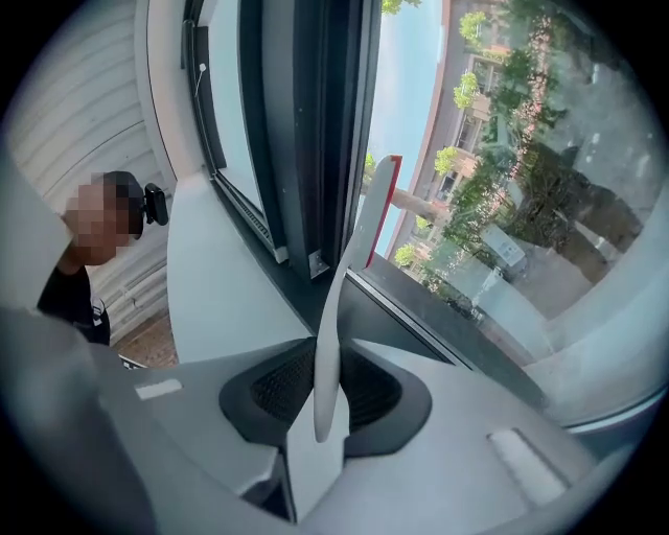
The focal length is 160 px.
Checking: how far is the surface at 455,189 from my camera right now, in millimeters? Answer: About 136mm.
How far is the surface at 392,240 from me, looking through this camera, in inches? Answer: About 9.3in.
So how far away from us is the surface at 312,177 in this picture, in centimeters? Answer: About 18.9cm.
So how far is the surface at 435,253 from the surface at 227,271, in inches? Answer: About 18.0in.
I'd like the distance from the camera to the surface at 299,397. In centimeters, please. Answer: About 9.1cm.
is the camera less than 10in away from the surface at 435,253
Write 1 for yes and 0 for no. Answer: 1
